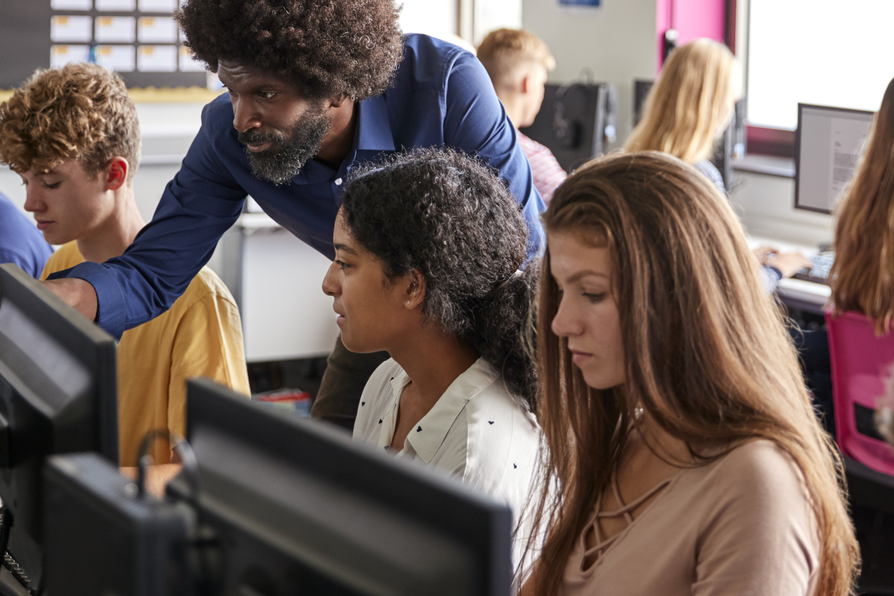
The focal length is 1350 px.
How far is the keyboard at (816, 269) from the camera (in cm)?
356.2
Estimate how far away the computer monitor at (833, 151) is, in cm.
392.2
